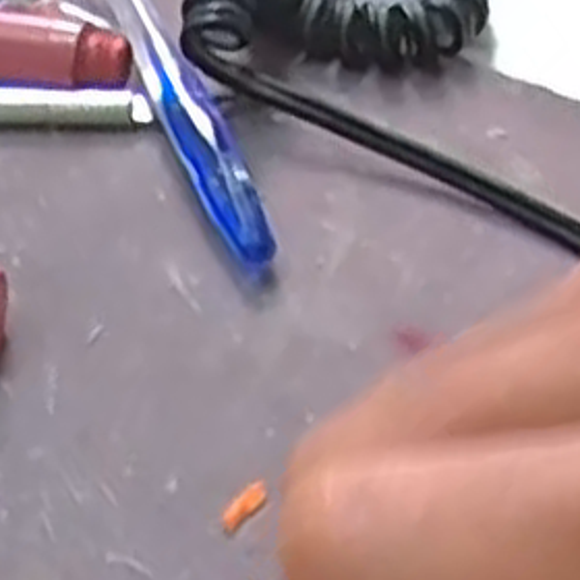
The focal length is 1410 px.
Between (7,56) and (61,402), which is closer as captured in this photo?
(61,402)

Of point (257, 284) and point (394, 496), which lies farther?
point (257, 284)

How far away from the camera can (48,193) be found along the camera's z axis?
11.86 inches

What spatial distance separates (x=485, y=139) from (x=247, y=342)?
83mm

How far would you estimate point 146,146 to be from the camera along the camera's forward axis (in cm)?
31.3

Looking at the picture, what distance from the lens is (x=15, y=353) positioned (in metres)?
0.27

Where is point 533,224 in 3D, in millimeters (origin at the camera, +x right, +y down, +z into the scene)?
(51, -14, 300)

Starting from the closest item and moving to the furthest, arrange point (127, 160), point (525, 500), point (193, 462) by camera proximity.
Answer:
1. point (525, 500)
2. point (193, 462)
3. point (127, 160)

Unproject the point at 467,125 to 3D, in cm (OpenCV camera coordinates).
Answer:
(4.0, -3.8, 32.5)

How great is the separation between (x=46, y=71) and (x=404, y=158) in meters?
0.08

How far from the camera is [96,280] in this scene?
28.5cm

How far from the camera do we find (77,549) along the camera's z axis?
9.59 inches

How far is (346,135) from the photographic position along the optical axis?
0.31 metres

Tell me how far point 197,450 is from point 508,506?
13.7 centimetres

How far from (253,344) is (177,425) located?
2.5 centimetres

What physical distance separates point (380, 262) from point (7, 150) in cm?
8.7

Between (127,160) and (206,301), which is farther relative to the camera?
(127,160)

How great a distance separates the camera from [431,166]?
30.6 cm

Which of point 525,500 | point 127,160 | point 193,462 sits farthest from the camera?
point 127,160

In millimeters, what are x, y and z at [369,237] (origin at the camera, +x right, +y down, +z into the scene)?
(17, -11, 297)

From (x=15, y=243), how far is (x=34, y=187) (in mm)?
16

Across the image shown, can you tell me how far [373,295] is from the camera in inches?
11.30

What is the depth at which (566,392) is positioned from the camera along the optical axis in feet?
0.46
